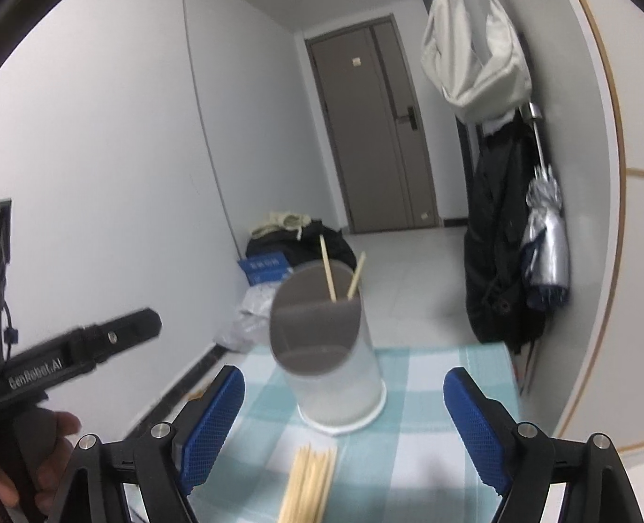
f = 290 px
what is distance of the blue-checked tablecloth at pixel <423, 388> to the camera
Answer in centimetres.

33.0cm

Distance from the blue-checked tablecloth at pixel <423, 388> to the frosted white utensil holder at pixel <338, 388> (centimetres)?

13.3cm

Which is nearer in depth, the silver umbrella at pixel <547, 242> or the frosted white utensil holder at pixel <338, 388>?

the frosted white utensil holder

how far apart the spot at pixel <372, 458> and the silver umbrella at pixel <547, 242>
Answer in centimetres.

38.2cm

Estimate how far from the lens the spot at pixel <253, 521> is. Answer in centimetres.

19.7cm

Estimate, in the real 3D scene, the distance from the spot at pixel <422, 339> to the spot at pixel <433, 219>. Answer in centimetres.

164.6cm

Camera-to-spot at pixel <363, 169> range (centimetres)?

252.8cm

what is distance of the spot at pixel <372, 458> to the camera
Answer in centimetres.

25.1cm

